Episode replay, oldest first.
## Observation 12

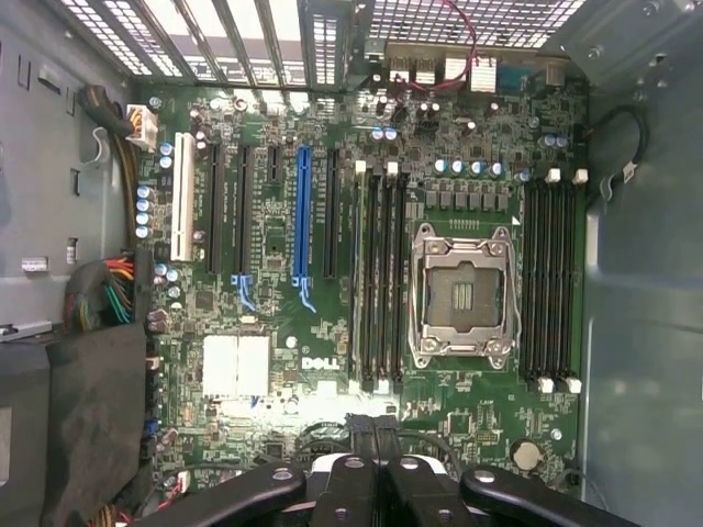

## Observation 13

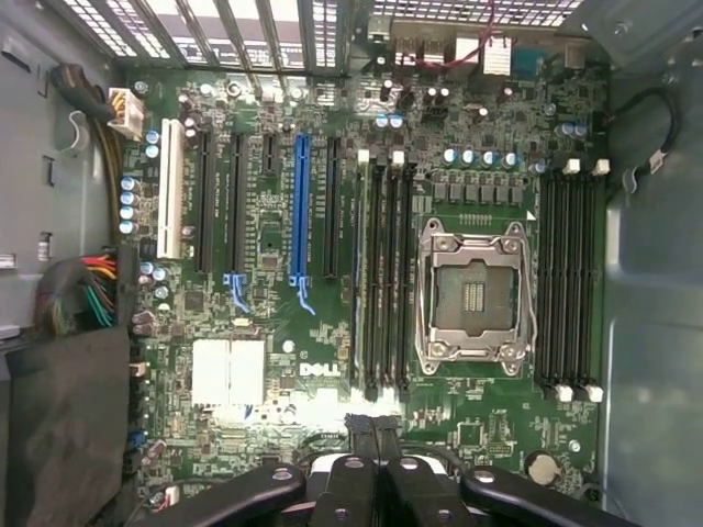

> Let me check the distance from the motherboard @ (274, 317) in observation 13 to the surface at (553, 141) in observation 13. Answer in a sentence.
The motherboard @ (274, 317) in observation 13 and the surface at (553, 141) in observation 13 are 22.4 cm apart.
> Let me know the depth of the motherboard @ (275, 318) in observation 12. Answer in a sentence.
Seen from the camera, the motherboard @ (275, 318) in observation 12 lies at a depth of 30.8 cm.
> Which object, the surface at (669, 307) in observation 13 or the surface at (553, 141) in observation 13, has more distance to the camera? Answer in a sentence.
Out of the surface at (669, 307) in observation 13 and the surface at (553, 141) in observation 13, the one further from the camera is the surface at (553, 141) in observation 13.
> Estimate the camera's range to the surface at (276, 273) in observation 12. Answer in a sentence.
The camera is separated from the surface at (276, 273) in observation 12 by 30.8 cm.
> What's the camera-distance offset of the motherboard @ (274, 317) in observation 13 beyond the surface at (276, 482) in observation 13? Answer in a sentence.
Behind the surface at (276, 482) in observation 13, at a greater camera distance, sits the motherboard @ (274, 317) in observation 13, by 19.7 cm.
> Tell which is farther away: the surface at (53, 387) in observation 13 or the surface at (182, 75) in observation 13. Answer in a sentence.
Comparing the surface at (182, 75) in observation 13 and the surface at (53, 387) in observation 13, the more distant object is the surface at (182, 75) in observation 13.
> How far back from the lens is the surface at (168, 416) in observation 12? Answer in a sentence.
The scene depth at the surface at (168, 416) in observation 12 is 30.4 cm.
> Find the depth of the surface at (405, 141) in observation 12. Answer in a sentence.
The surface at (405, 141) in observation 12 is at a depth of 31.4 cm.
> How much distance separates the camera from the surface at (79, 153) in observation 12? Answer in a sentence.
The depth of the surface at (79, 153) in observation 12 is 24.6 cm.
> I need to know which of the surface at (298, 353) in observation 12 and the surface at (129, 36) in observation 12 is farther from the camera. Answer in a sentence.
Out of the surface at (298, 353) in observation 12 and the surface at (129, 36) in observation 12, the one further from the camera is the surface at (298, 353) in observation 12.
